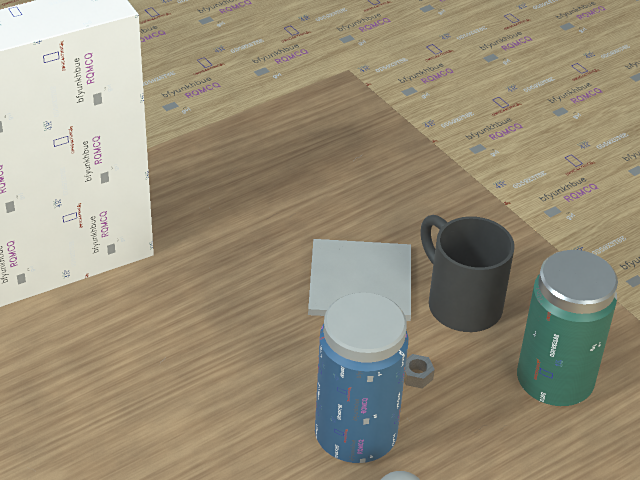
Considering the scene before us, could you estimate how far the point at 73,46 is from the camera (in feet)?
3.70

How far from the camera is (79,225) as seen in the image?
4.114 feet

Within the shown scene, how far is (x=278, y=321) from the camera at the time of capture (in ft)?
4.17

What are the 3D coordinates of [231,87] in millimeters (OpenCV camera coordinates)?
(-160, -275, 2518)

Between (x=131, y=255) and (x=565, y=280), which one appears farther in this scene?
(x=131, y=255)

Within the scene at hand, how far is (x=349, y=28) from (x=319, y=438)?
63.59 inches

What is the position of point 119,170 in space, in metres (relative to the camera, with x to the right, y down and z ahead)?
(-0.178, -0.062, 1.236)

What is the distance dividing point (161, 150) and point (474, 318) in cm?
39.0

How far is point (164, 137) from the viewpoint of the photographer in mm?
2408

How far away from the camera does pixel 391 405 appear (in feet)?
3.65

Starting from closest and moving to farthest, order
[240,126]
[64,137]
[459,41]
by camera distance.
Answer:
[64,137]
[240,126]
[459,41]

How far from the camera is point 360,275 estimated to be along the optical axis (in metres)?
1.31

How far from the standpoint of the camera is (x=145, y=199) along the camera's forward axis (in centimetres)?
127.4

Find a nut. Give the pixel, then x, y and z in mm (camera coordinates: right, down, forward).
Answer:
[418, 377], at (85, 119, 1209)

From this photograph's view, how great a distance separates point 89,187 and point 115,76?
0.12 metres

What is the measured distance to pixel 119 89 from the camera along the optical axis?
117.8 cm

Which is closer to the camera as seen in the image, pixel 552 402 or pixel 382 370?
pixel 382 370

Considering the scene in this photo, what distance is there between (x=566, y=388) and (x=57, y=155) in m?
0.48
